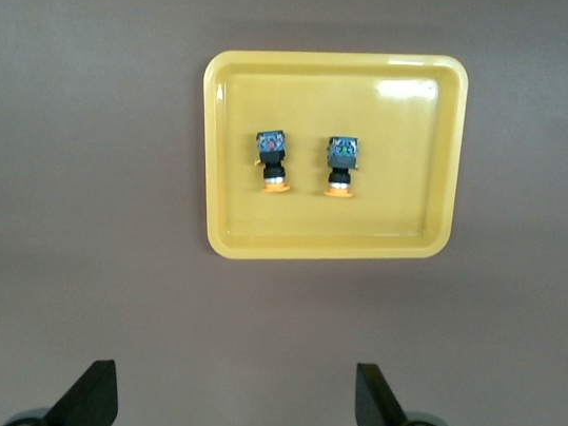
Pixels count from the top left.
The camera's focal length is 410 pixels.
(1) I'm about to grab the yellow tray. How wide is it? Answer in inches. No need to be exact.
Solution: 13 inches, roughly.
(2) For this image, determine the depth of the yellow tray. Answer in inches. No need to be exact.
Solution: Somewhere near 22 inches.
